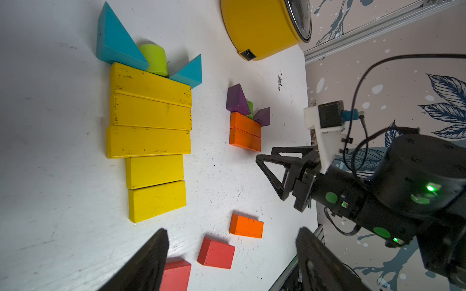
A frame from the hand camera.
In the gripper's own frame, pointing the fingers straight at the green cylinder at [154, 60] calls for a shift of 9.0 cm left and 8.1 cm up.
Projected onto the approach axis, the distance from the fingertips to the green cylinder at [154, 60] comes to 14.8 cm.
